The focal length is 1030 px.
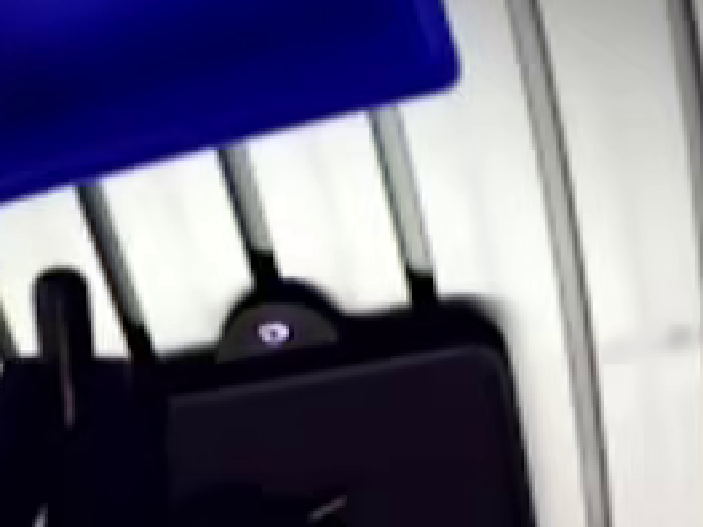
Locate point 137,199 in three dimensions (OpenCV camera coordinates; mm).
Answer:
(-70, -21, 332)

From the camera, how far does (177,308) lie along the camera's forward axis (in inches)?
13.67

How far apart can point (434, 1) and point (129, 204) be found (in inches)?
5.57

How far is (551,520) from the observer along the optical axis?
377 millimetres

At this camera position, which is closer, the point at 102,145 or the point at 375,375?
the point at 102,145

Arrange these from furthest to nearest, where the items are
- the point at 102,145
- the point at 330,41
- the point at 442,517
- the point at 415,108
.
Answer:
1. the point at 442,517
2. the point at 415,108
3. the point at 330,41
4. the point at 102,145

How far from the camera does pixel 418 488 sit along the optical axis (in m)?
0.367

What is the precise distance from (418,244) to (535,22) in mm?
84

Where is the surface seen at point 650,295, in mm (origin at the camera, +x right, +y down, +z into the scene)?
(103, 10, 341)

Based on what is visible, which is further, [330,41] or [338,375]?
[338,375]

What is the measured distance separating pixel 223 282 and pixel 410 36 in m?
0.112

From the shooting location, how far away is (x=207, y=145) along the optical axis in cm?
24.9

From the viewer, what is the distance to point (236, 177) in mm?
336

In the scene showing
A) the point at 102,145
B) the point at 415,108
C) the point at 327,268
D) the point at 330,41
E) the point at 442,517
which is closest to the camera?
the point at 102,145

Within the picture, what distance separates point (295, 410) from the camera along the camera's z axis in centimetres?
35.4

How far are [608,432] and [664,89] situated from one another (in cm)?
12.5

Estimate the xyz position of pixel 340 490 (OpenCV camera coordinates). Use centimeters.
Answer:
(-0.3, 8.2, 36.7)

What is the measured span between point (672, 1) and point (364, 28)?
0.330 feet

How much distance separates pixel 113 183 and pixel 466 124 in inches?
4.56

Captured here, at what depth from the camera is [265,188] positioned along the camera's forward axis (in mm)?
330

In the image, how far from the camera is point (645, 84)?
31.4 centimetres

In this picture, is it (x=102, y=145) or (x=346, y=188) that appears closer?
(x=102, y=145)

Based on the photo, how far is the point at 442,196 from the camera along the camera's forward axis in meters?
0.330
